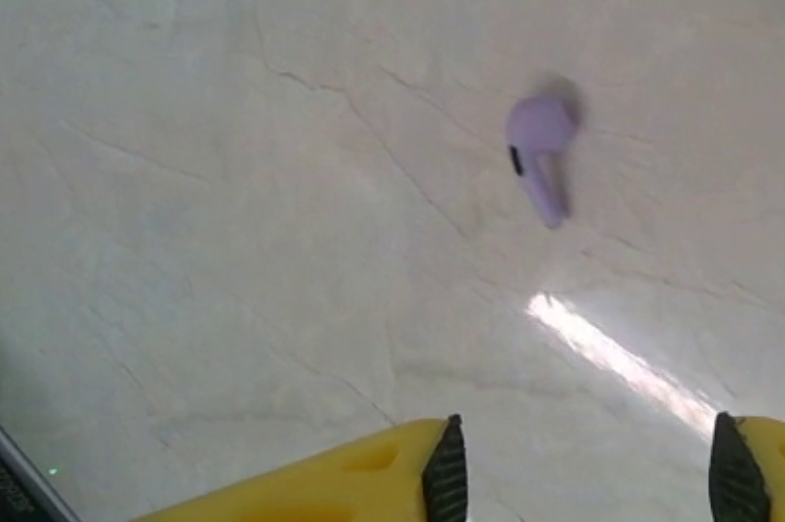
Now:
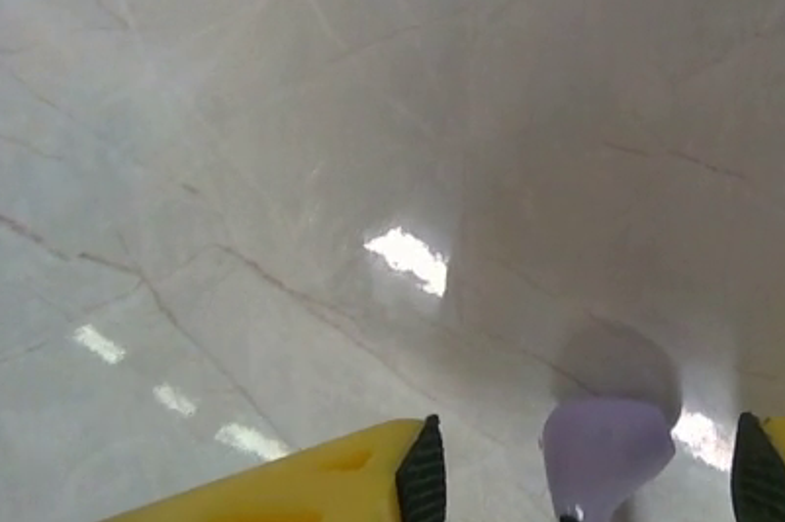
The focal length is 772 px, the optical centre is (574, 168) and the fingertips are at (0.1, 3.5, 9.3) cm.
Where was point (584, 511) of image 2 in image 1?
[517, 142]
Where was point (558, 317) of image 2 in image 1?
[523, 71]
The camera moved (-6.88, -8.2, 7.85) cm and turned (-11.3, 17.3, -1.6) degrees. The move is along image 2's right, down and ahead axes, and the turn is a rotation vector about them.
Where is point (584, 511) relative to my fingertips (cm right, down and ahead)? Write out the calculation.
In image 1: (517, 142)
Lens distortion: small
Corrected for the turn = (517, 142) rotated by (11.3, -17.3, 1.6) degrees = (267, -28)
Parallax in y = -28 - 511 = -539 px
Pixels from centre = -28 - 168 = -196 px
Depth = (focal length · move down - pixels from centre · move ahead) / parallax = (772 · (-8.2) - (-196) · 7.85) / (-539) = (-6330.4 - (-1538.6)) / (-539) = -4791.8 / (-539) = 8.9 cm
Right of the camera = (x - centre x) · depth / focal length = (584 - 574) · 8.9 / 772 = 0.1 cm
Down from the camera = (y - centre y) · depth / focal length = (511 - 168) · 8.9 / 772 = 4.0 cm
From the fingertips = (right, down, depth) - fingertips = (0.1, 4.0, 8.9) - (0.1, 3.5, 9.3) = (0.0, 0.5, -0.4) cm
Between the fingers? yes
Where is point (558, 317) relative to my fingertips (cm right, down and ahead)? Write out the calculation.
In image 1: (523, 71)
Lens distortion: small
Corrected for the turn = (523, 71) rotated by (11.3, -17.3, 1.6) degrees = (272, -109)
Parallax in y = -109 - 317 = -426 px
Pixels from centre = -109 - 168 = -277 px
Depth = (focal length · move down - pixels from centre · move ahead) / parallax = (772 · (-8.2) - (-277) · 7.85) / (-426) = (-6330.4 - (-2174.45)) / (-426) = -4155.95 / (-426) = 9.8 cm
Right of the camera = (x - centre x) · depth / focal length = (558 - 574) · 9.8 / 772 = -0.2 cm
Down from the camera = (y - centre y) · depth / focal length = (317 - 168) · 9.8 / 772 = 1.9 cm
From the fingertips = (right, down, depth) - fingertips = (-0.2, 1.9, 9.8) - (0.1, 3.5, 9.3) = (-0.3, -1.6, 0.5) cm
Between the fingers? maybe
